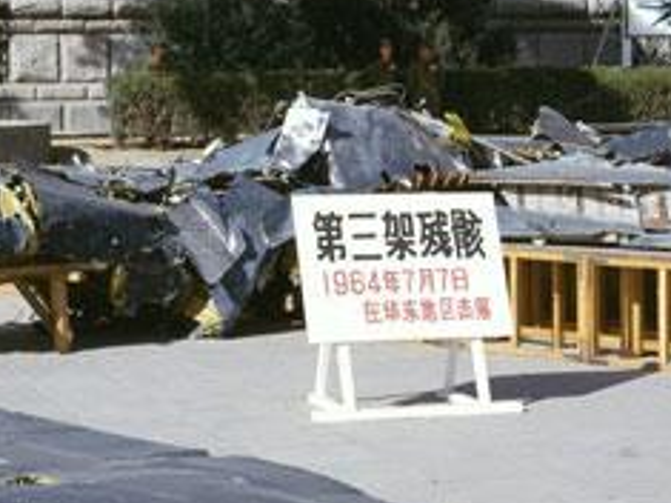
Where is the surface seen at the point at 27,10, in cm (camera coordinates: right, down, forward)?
(-450, -352, 3326)

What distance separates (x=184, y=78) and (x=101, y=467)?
24.8 metres

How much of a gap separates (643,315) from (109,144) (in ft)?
55.4

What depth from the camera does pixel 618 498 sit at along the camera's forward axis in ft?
31.6

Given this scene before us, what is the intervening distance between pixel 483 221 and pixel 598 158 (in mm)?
5471

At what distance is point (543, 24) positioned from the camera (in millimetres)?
36087

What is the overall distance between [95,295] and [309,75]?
52.8ft

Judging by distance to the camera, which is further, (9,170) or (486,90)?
(486,90)

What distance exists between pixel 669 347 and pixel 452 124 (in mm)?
3864

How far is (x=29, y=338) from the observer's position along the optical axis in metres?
15.0

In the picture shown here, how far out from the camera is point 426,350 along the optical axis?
14.5 metres

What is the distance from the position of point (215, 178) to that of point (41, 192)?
64.6 inches

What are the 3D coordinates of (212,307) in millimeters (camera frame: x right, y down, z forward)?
(-803, 364, 15020)

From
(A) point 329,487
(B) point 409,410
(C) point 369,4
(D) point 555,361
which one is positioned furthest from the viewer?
(C) point 369,4

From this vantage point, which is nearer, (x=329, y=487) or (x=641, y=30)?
(x=329, y=487)

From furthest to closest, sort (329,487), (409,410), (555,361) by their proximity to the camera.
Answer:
1. (555,361)
2. (409,410)
3. (329,487)

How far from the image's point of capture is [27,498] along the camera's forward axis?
556cm

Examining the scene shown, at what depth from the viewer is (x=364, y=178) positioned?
15467 millimetres

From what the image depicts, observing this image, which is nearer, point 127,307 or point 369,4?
point 127,307

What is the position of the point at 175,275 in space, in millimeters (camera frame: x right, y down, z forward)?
(-1038, 158, 14892)

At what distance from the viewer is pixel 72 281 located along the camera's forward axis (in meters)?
15.1

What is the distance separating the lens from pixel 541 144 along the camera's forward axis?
18.8 meters

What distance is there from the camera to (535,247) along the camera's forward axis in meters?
14.2
